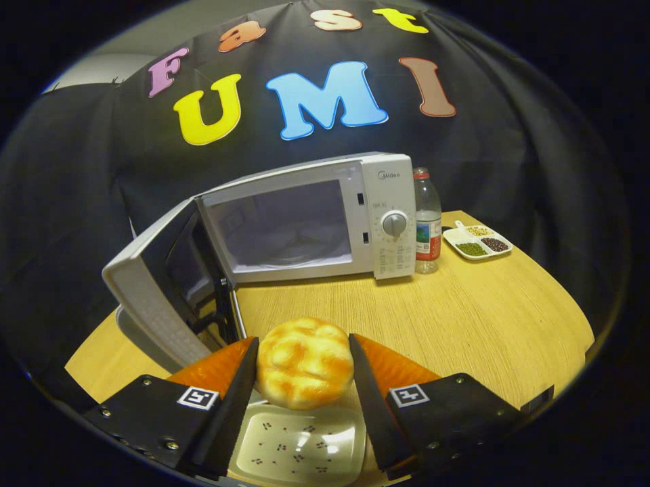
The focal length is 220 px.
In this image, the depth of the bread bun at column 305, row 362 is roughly 0.103 meters.
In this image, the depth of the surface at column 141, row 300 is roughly 0.088 meters.
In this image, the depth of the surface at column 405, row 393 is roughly 0.061 meters.
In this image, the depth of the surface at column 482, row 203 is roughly 0.620 meters.
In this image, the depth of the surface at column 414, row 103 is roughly 0.516 meters.
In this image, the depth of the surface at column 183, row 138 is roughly 0.635 meters.
